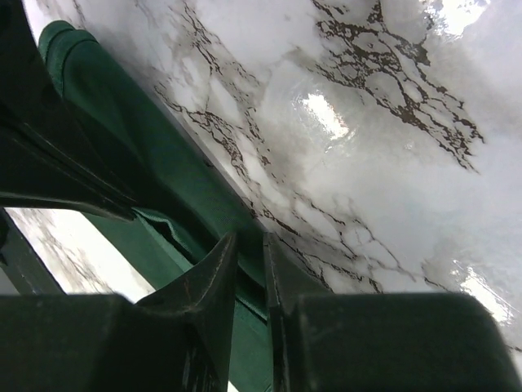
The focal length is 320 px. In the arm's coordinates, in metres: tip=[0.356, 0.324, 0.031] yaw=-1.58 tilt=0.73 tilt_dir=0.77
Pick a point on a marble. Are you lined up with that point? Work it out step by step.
Marble: pixel (360, 120)
Going straight down, the gripper lands at: (258, 234)
Offset right in the image ≈ 0.042 m
Offset up in the image ≈ 0.056 m
Image right, in the arm's axes = (cos(yaw), sin(yaw)) = (cos(-1.58), sin(-1.58)) = (-0.009, -1.000)
Image up, in the arm's axes = (-sin(yaw), cos(yaw)) = (1.000, -0.009)
Move = offset right * image right + offset up * image up = 0.042 * (-0.009, -1.000) + 0.056 * (1.000, -0.009) = (0.056, -0.043) m
Goal = tip + move = (0.356, 0.324) + (0.056, -0.043) = (0.412, 0.281) m
Distance to move = sqrt(0.056^2 + (-0.043)^2) = 0.071 m
Lined up (within 0.02 m)? 0.071 >= 0.02, so no
